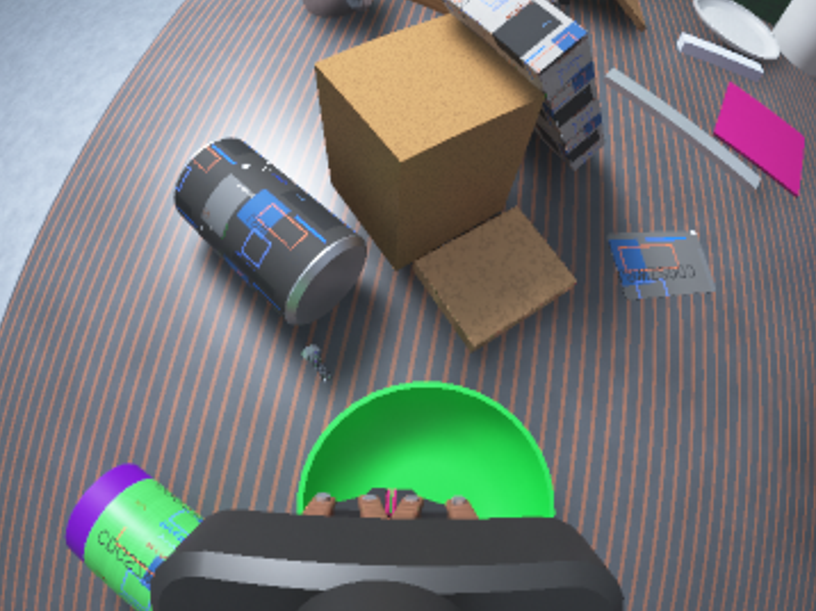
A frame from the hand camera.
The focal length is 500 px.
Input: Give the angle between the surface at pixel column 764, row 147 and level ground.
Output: About 0 degrees
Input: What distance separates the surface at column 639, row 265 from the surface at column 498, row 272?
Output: About 11.5 cm
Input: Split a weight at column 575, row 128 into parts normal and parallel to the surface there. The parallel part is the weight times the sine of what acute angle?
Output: About 90 degrees
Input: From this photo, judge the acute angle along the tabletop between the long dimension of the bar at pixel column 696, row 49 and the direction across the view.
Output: About 9 degrees
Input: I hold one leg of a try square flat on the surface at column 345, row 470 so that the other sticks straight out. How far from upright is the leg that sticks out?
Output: About 39 degrees
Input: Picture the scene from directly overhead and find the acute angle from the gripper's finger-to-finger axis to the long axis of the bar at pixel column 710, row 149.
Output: About 39 degrees
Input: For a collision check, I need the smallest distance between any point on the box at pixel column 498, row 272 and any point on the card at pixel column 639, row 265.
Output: About 4.1 cm
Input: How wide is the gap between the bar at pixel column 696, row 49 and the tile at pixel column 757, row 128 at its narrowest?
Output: About 2.8 cm
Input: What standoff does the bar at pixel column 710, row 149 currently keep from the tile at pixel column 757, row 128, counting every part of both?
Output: About 1.6 cm
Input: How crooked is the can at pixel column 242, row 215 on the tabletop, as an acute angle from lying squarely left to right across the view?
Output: About 42 degrees
